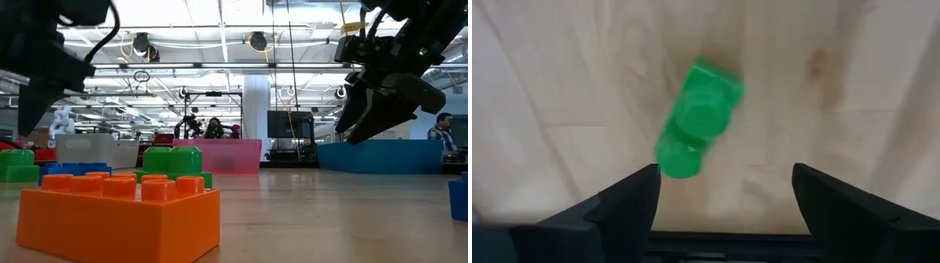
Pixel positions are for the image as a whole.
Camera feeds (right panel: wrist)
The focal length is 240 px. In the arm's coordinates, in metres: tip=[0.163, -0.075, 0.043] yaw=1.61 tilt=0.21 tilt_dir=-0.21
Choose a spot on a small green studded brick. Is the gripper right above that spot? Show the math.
Small green studded brick: at (697, 118)
Where the gripper would land: (728, 120)
Error right in the image ≈ -0.016 m
Error up in the image ≈ 0.019 m
Image right, in the arm's axes = (cos(yaw), sin(yaw)) = (cos(1.61), sin(1.61)) = (-0.039, 0.999)
Image up, in the arm's axes = (-sin(yaw), cos(yaw)) = (-0.999, -0.039)
Move = error right × image right + error up × image up = -0.016 × (-0.039, 0.999) + 0.019 × (-0.999, -0.039) = (-0.018, -0.017) m
New position = tip + move = (0.163, -0.075) + (-0.018, -0.017) = (0.145, -0.092) m
Length of the move = √((-0.018)² + (-0.017)²) = 0.025 m
Lined up (within 0.02 m)? 0.025 ≥ 0.02, so no
